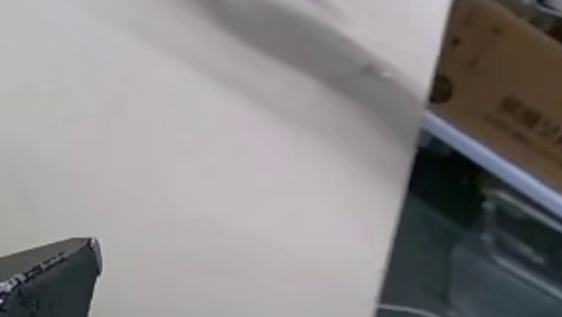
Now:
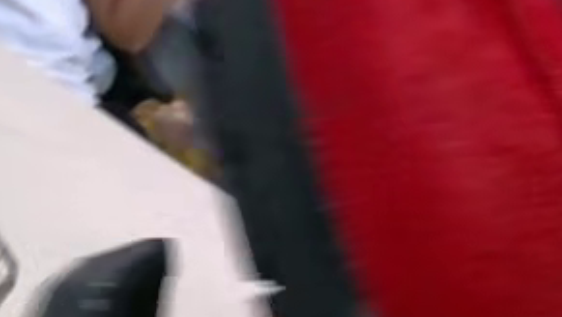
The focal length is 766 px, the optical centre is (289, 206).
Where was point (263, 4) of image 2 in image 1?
moved
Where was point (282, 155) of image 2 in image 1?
moved
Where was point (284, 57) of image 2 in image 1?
moved
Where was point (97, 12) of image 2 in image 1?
out of view
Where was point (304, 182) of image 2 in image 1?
moved
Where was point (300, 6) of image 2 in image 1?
moved
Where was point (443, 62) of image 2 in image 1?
moved
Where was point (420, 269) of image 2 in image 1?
moved
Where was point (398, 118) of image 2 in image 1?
moved
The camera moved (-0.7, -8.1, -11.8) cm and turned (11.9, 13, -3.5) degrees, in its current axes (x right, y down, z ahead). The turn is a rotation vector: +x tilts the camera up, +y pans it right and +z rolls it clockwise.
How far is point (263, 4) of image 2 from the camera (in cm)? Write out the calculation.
In image 1: it moved, so can't triangulate
Depth ≈ 8.0 cm
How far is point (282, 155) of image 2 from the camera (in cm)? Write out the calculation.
In image 1: it moved, so can't triangulate
Depth ≈ 7.6 cm
